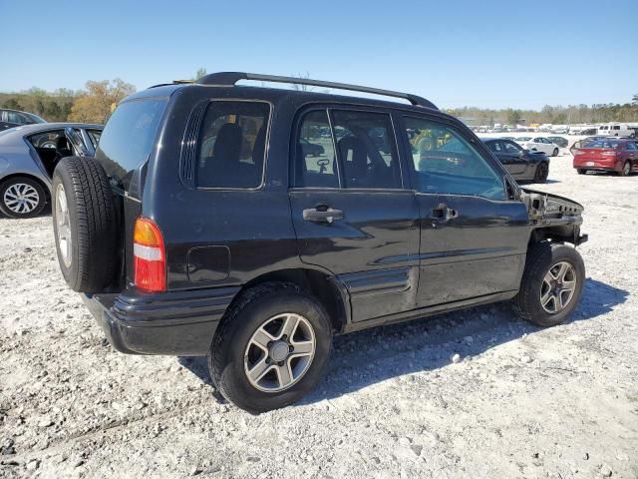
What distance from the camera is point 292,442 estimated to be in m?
2.70

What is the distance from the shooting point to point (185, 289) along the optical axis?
2535 mm

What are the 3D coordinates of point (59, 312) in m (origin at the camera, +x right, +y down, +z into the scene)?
(-2.24, 0.63, 4.23)

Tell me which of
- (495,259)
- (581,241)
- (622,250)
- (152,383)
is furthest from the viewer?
(622,250)

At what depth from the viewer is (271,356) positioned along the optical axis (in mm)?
2898

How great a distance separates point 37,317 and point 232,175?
2568mm

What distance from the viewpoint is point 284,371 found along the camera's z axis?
117 inches

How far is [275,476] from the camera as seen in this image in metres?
2.43

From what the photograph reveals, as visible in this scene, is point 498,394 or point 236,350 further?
point 498,394

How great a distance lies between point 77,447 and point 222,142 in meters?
1.78

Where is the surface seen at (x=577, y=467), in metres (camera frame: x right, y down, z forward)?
(1.37, 1.20, 2.60)

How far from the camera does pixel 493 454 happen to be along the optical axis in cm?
266

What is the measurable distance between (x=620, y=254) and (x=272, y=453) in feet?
21.4

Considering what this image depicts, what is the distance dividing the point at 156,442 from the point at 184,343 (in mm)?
559

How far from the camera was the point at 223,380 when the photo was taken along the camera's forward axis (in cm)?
278

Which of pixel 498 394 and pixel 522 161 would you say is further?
pixel 522 161

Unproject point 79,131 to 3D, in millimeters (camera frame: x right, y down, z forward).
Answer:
(-3608, -1628, 7391)

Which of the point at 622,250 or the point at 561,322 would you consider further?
the point at 622,250

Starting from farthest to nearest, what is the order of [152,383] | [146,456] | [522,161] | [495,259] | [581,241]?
[522,161] > [581,241] > [495,259] > [152,383] > [146,456]

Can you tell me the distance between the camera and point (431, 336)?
13.6 feet

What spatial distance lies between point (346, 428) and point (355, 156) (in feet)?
5.49

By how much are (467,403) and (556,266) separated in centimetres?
191

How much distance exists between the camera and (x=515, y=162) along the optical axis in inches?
609
